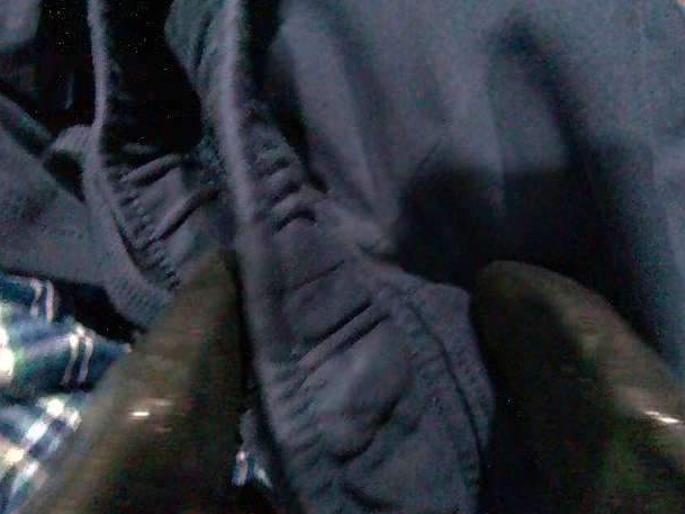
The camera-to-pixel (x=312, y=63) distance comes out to 10.3cm.
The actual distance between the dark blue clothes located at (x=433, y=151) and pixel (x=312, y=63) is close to 3.4cm.
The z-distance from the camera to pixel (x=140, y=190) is 12.4cm.
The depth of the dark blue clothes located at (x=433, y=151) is 10.2cm.
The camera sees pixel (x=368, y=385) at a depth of 8.3cm.
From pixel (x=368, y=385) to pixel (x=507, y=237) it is 4.7cm.
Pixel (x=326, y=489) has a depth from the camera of 8.0cm.
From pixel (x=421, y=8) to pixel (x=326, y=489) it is 9.9cm.
